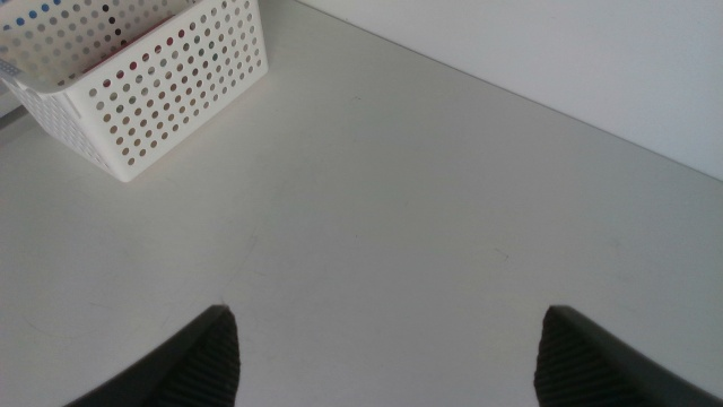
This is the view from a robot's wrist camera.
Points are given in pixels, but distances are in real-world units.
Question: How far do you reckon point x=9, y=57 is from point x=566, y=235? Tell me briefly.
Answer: Around 61.5 cm.

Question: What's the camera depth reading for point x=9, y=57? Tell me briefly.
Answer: About 55.5 cm.

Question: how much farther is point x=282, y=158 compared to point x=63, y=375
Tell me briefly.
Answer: That's about 14.8 cm.

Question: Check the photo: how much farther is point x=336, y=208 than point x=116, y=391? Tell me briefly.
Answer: 46.0 cm farther.

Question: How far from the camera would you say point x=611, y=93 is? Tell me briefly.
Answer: About 54.4 cm from the camera.

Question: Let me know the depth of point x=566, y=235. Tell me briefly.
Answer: Roughly 50.1 cm.

